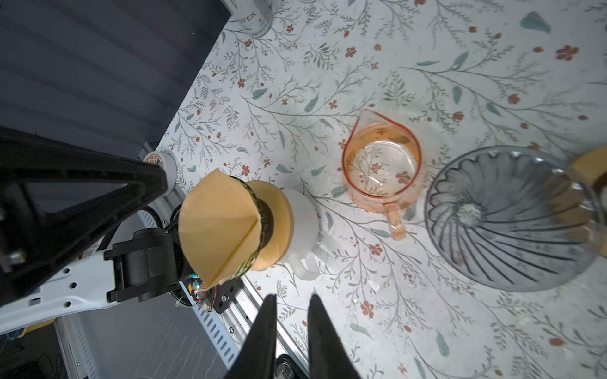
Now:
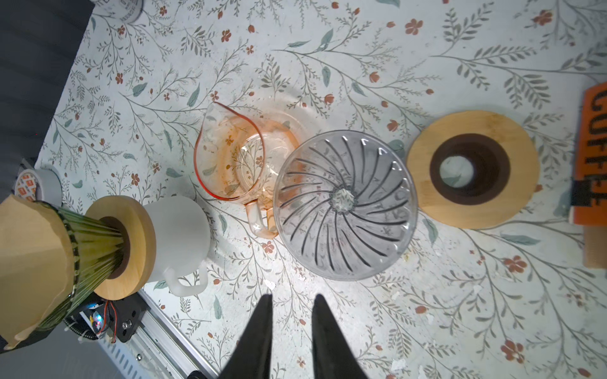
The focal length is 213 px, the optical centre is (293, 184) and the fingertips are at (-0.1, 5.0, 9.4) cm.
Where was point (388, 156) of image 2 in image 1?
[562, 178]
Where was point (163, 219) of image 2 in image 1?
[294, 208]
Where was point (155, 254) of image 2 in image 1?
[292, 237]
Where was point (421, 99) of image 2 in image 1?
[571, 124]
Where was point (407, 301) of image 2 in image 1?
[539, 330]
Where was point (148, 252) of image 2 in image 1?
[290, 234]
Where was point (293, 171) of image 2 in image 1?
[446, 179]
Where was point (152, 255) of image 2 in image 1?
[291, 237]
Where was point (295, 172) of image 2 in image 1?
[447, 180]
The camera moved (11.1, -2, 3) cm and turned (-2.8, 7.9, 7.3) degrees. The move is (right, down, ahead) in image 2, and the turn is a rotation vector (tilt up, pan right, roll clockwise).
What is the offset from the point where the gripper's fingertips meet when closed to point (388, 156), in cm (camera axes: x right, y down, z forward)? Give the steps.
Match in image 1: (562, 178)
Lens distortion: small
Corrected for the turn = (562, 178) rotated by (2.8, -7.9, -7.3) degrees = (495, 141)
Shift in x = 495 - 388 = 107 px
Pixels from centre = 495 - 293 = 202 px
Depth = (focal length · move right - pixels from centre · move ahead) / shift = (213 · 11.1 - 202 · 3) / 107 = (2364.3 - 606) / 107 = 1758.3 / 107 = 16.4 cm
Right of the camera ≈ 7.3 cm
Down from the camera ≈ -2.0 cm
From the fingertips = (right, down, depth) - fingertips = (7.3, -2.0, 16.4) - (-0.1, 5.0, 9.4) = (7.4, -7.0, 7.0) cm
Would the fingertips close on that exact spot? no
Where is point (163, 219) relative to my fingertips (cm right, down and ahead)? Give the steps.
Match in image 1: (294, 208)
Lens distortion: small
Corrected for the turn = (294, 208) rotated by (2.8, -7.9, -7.3) degrees = (267, 199)
Shift in x = 267 - 163 = 104 px
Pixels from centre = 267 - 293 = -26 px
Depth = (focal length · move right - pixels from centre · move ahead) / shift = (213 · 11.1 - (-26) · 3) / 104 = (2364.3 - (-78)) / 104 = 2442.3 / 104 = 23.5 cm
Right of the camera ≈ -14.3 cm
Down from the camera ≈ 3.6 cm
From the fingertips = (right, down, depth) - fingertips = (-14.3, 3.6, 23.5) - (-0.1, 5.0, 9.4) = (-14.2, -1.4, 14.1) cm
Would the fingertips close on that exact spot? no
